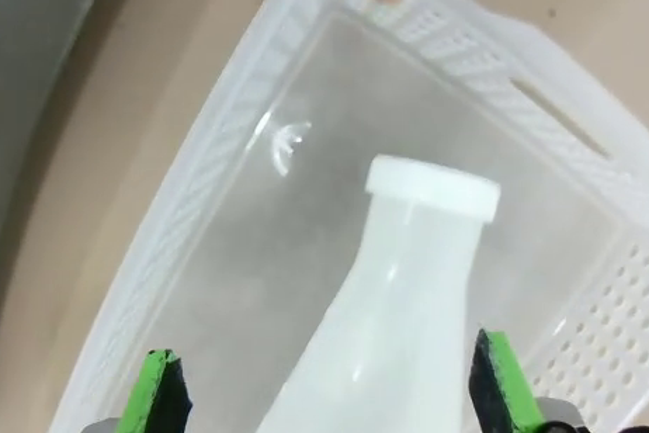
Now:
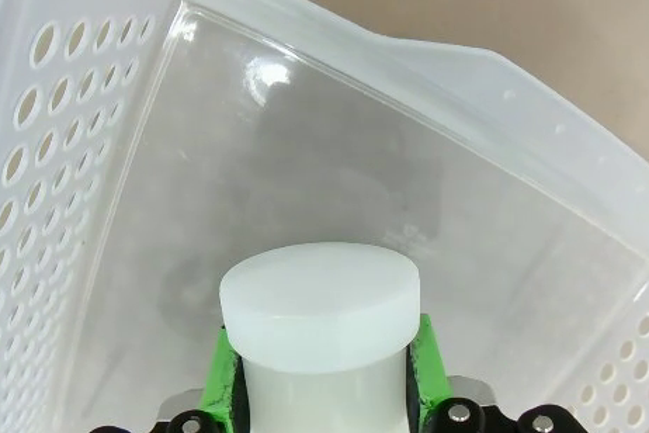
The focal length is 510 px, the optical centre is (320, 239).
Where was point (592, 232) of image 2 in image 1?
[579, 197]
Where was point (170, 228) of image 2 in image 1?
[295, 163]
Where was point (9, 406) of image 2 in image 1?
[149, 279]
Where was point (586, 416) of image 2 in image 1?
[581, 342]
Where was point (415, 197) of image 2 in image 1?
[463, 157]
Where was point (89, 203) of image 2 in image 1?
[243, 134]
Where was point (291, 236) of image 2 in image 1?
hidden
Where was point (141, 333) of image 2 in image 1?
[251, 250]
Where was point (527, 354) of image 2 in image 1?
[534, 293]
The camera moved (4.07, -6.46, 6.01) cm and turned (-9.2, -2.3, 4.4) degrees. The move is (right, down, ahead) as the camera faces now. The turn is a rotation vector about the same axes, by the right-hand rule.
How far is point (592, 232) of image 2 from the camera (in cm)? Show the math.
Same point in image 1: (579, 197)
Lens distortion: too large to triangulate
Depth ≈ 15.7 cm
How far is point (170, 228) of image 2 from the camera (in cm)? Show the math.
Same point in image 1: (295, 163)
Lens distortion: small
Corrected for the turn = (295, 163) rotated by (9.2, 2.3, -4.4) degrees = (306, 78)
Parallax in y = 78 - 228 = -150 px
Pixels from centre = 78 - 239 = -161 px
Depth = (focal length * move down - pixels from centre * move ahead) / parallax = (510 * (-6.46) - (-161) * 6.01) / (-150) = (-3294.6 - (-967.61)) / (-150) = -2326.99 / (-150) = 15.5 cm
